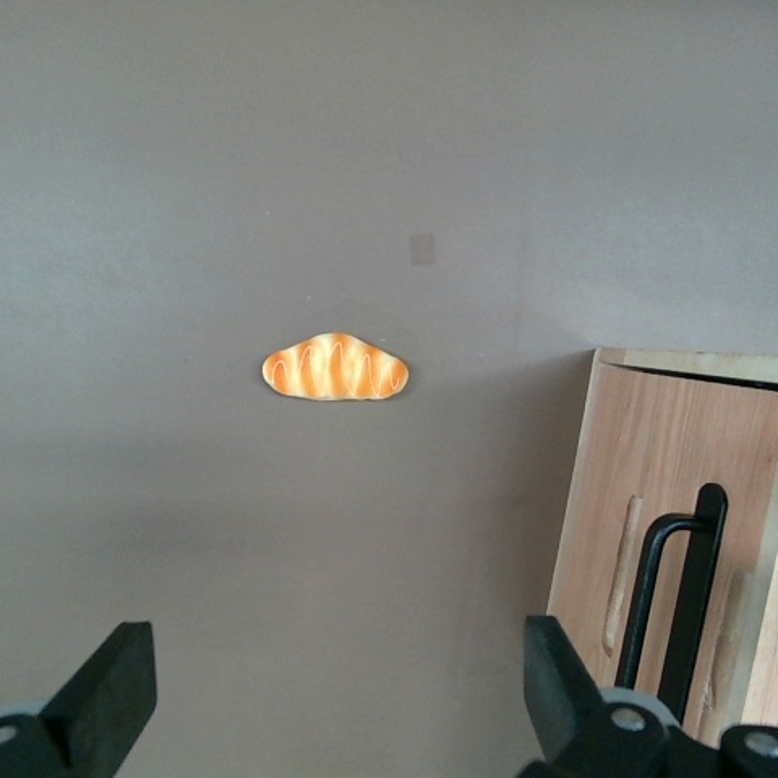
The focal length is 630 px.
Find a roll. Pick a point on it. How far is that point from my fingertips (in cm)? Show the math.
Where the fingertips would meet: pixel (335, 599), depth ≈ 16.3 cm
Roll: pixel (333, 367), depth ≈ 57.6 cm
Ahead = object depth - fingertip depth = 57.6 - 16.3 = 41.3 cm
Right of the fingertips ≈ -3.3 cm
Down from the fingertips ≈ -8.1 cm
Distance = √(ahead² + right² + down²) = √(41.3² + (-3.3)² + (-8.1)²) = 42.2 cm
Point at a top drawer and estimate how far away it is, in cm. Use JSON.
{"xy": [702, 430], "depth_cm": 37.9}
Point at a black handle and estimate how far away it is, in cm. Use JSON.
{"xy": [686, 592], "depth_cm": 36.1}
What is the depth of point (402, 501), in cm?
62.3
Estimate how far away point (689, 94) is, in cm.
58.1
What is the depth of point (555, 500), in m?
0.620
